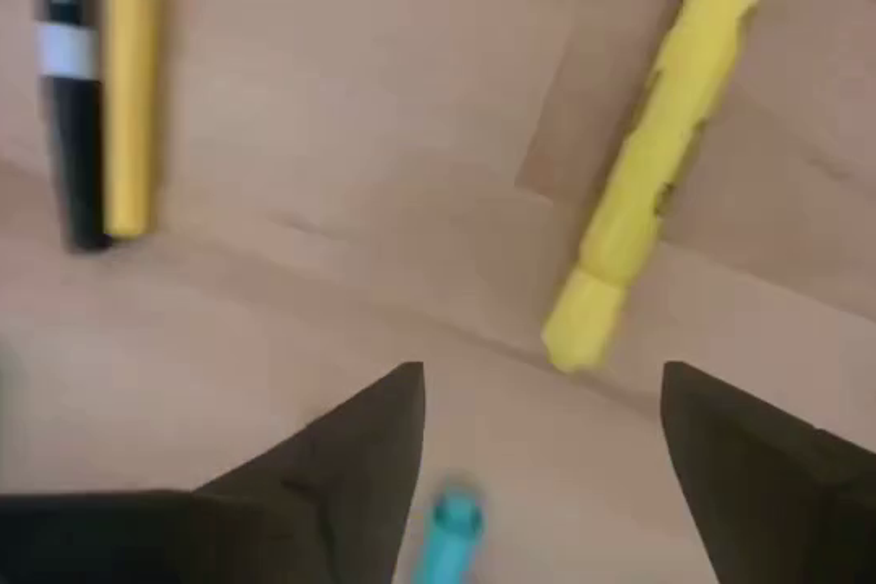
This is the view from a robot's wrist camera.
| the yellow highlighter at pixel <701, 42> left/right from fingers | 1.5 inches to the right |
| the yellow marker at pixel <132, 211> offset above or below gripper aim (wrist camera) | 1.0 inches up |
| end effector approach distance the yellow marker at pixel <132, 211> | 2.0 inches |
| remaining fingertip advance to the yellow highlighter at pixel <701, 42> | 1.7 inches |
| gripper-frame up/down to the yellow highlighter at pixel <701, 42> | 2.7 inches up |
| the yellow marker at pixel <132, 211> horizontal side vs hand | Left |
